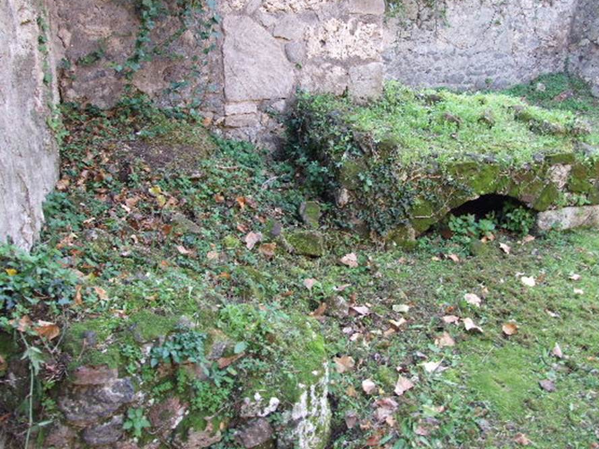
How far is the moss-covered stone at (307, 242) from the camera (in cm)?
408.6
